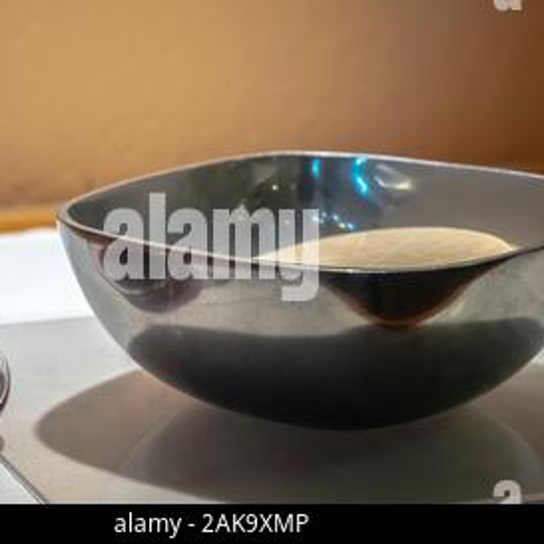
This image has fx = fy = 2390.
Is the silver metal bowl more in the foreground than point (24, 76)? Answer yes or no. Answer: yes
How far is the silver metal bowl at (349, 311) located from the white communion wafer at (393, 248), in millimetres? Roughly is fine. Answer: about 85 mm
What's the camera depth reading for the white communion wafer, in millimetres? Roughly is fine. Answer: about 846 mm
For this image, determine the depth of point (311, 405). [millimetres] Roughly is fine. Answer: about 789 mm
Depth reading at point (102, 279), in millimetres? Roughly is fine. Answer: about 812 mm
What's the depth to point (473, 305), in millimetres? Roughly is fine. Answer: about 775 mm
